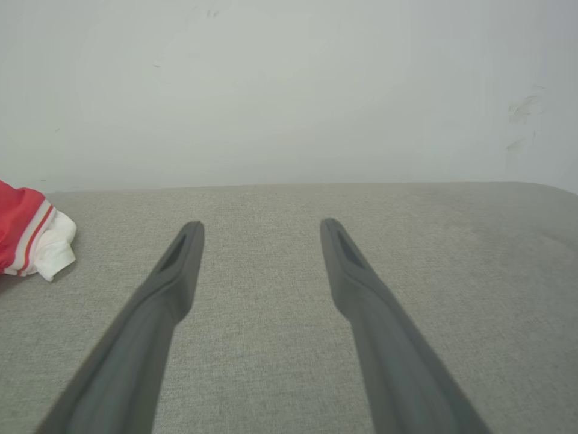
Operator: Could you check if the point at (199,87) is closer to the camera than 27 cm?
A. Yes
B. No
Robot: B.
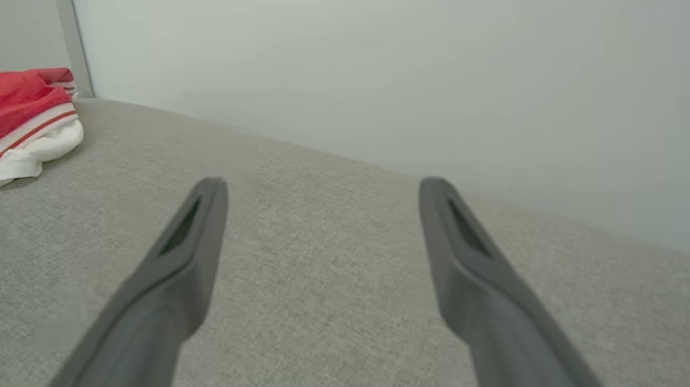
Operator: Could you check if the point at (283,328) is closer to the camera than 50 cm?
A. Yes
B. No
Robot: A.
